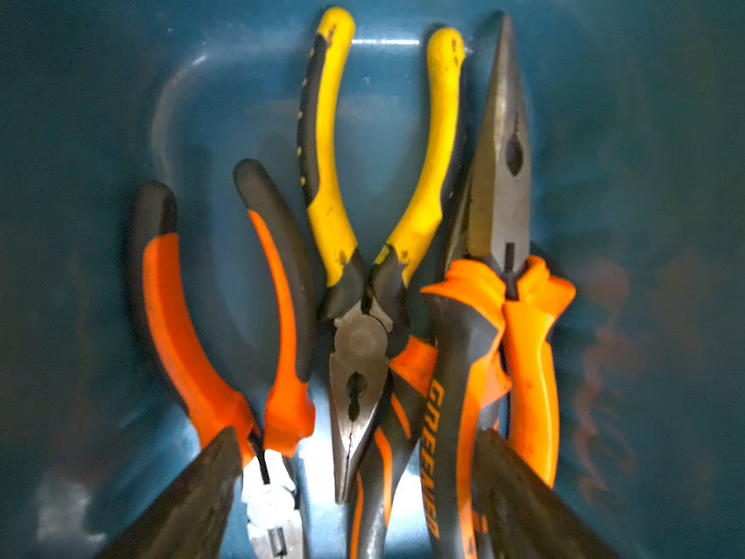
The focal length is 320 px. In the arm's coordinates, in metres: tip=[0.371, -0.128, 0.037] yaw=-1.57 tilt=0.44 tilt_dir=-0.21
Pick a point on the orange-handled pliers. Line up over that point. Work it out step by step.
Orange-handled pliers: pixel (497, 304)
Where the gripper would land: (348, 415)
Error right in the image ≈ 0.043 m
Error up in the image ≈ 0.039 m
Image right, in the arm's axes = (cos(yaw), sin(yaw)) = (cos(-1.57), sin(-1.57)) = (0.001, -1.000)
Image up, in the arm's axes = (-sin(yaw), cos(yaw)) = (1.000, 0.001)
Move = error right · image right + error up · image up = 0.043 · (0.001, -1.000) + 0.039 · (1.000, 0.001) = (0.039, -0.043) m
Goal = tip + move = (0.371, -0.128) + (0.039, -0.043) = (0.410, -0.171) m
Distance to move = √(0.039² + (-0.043)²) = 0.058 m
Lined up already (within 0.02 m)? 0.058 ≥ 0.02, so no
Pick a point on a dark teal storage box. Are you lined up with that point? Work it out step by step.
Dark teal storage box: pixel (65, 97)
Where the gripper would land: (348, 415)
Error right in the image ≈ -0.069 m
Error up in the image ≈ 0.089 m
Image right, in the arm's axes = (cos(yaw), sin(yaw)) = (cos(-1.57), sin(-1.57)) = (0.001, -1.000)
Image up, in the arm's axes = (-sin(yaw), cos(yaw)) = (1.000, 0.001)
Move = error right · image right + error up · image up = -0.069 · (0.001, -1.000) + 0.089 · (1.000, 0.001) = (0.089, 0.069) m
Goal = tip + move = (0.371, -0.128) + (0.089, 0.069) = (0.460, -0.059) m
Distance to move = √(0.089² + 0.069²) = 0.113 m
Lined up (within 0.02 m)? 0.113 ≥ 0.02, so no
